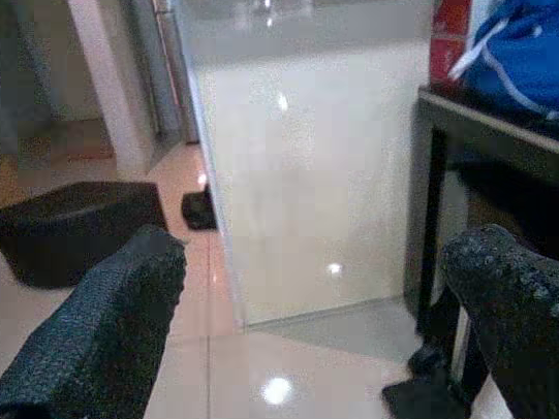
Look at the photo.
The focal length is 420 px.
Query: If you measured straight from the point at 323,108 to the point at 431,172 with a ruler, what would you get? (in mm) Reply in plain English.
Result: The direct distance between the point at 323,108 and the point at 431,172 works out to 304 millimeters.
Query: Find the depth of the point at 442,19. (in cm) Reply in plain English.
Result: From the viewpoint of this photo, the point at 442,19 is 92.5 centimeters away.
